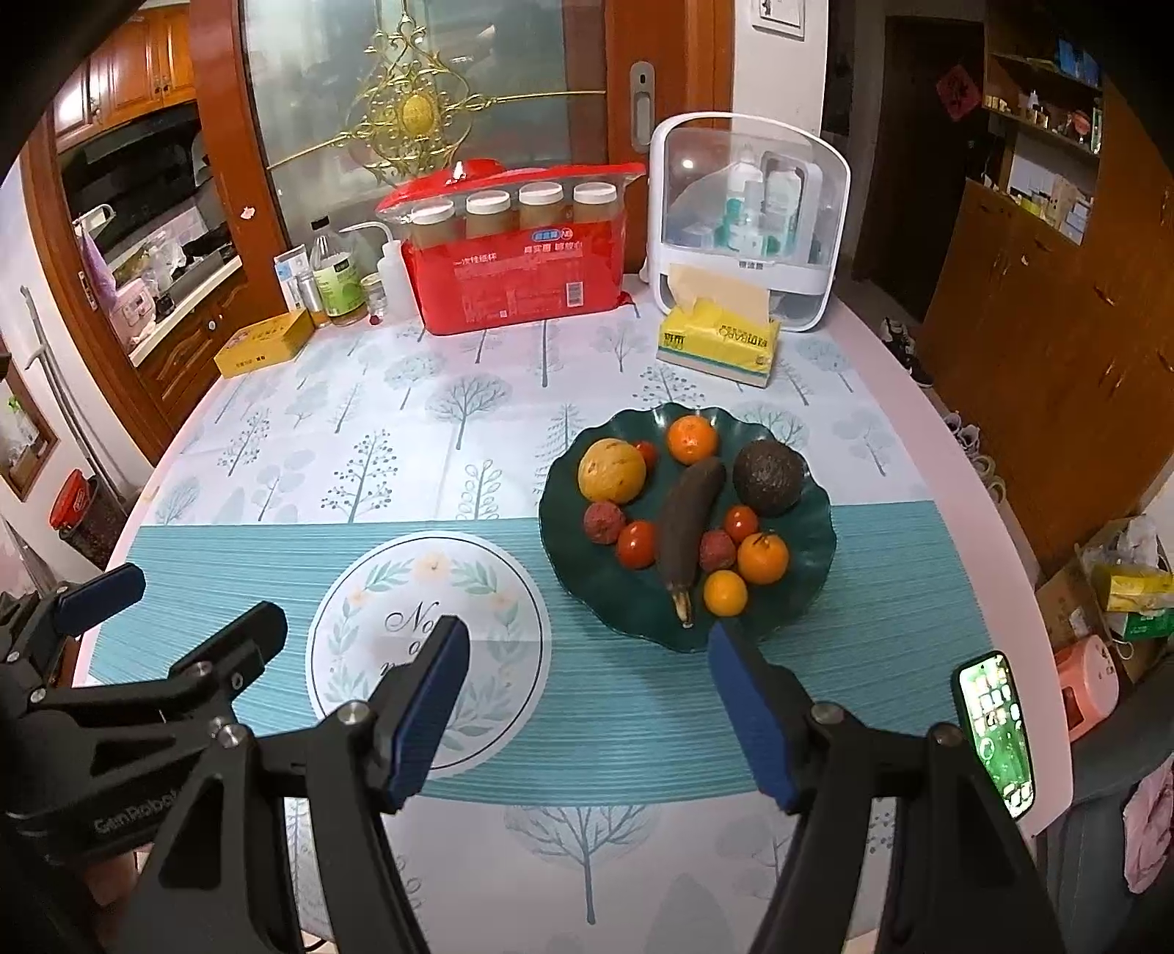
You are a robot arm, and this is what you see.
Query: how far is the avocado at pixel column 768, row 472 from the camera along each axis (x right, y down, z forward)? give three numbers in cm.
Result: (13.8, -2.5, 32.5)
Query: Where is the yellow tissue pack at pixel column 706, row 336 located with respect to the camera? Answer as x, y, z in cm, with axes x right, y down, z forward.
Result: (13.1, -18.6, 46.1)
